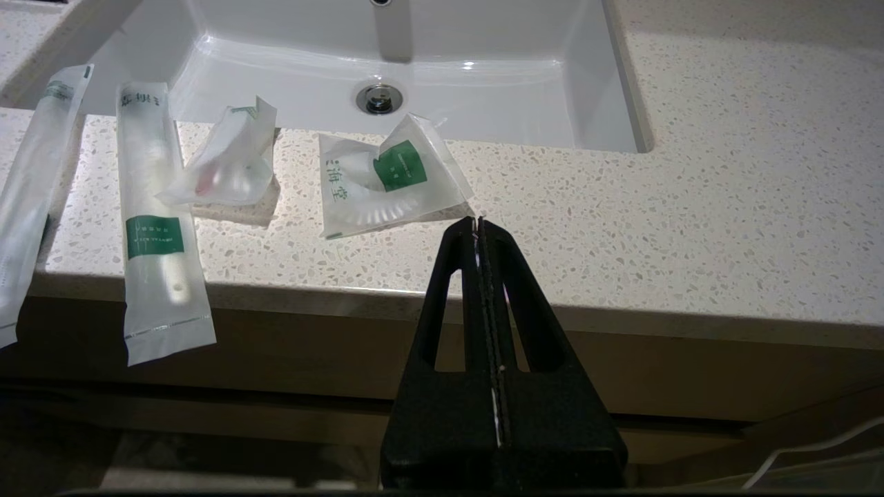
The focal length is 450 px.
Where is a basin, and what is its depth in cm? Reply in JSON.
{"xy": [483, 104], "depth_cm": 56.7}
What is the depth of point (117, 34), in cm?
44.4
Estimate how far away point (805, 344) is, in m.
0.279
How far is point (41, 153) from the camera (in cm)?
28.3
